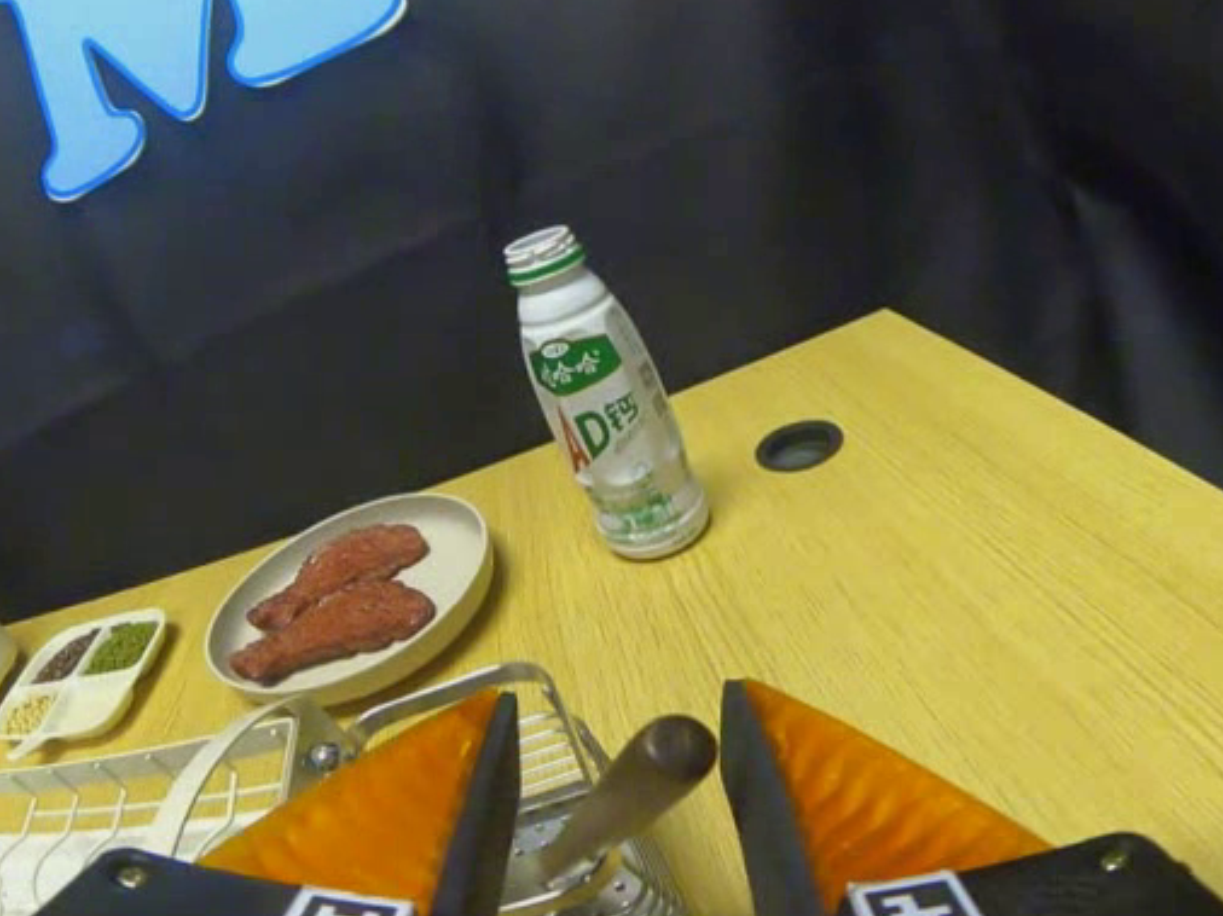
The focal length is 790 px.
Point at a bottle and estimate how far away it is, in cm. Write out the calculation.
Location: (598, 385)
Edges: (547, 416), (656, 369)
Size in pixels = sqrt((656 - 547)^2 + (416 - 369)^2) = 119 px
Actual size: about 5.7 cm
Distance = focal length * actual size / size in pixels = 790 * 5.7 / 119 = 37.8 cm
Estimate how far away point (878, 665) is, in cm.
27.7
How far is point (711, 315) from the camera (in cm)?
63.1
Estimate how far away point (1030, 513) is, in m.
0.325
